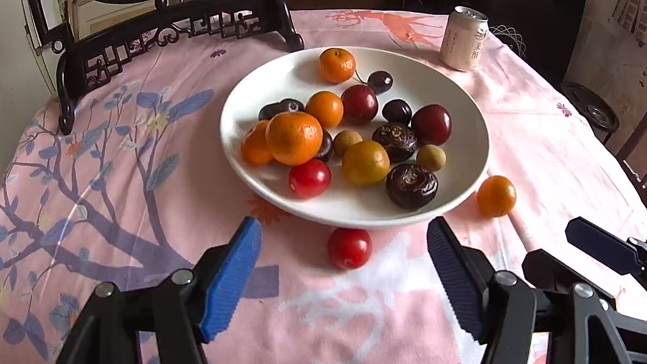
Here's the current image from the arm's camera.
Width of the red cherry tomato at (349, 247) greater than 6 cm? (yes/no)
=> No
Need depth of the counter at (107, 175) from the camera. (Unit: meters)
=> 0.227 m
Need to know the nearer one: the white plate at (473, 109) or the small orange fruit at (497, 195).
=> The small orange fruit
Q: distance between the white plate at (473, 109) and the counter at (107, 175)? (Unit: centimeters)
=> 39.3 cm
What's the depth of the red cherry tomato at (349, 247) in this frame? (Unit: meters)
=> 0.181 m
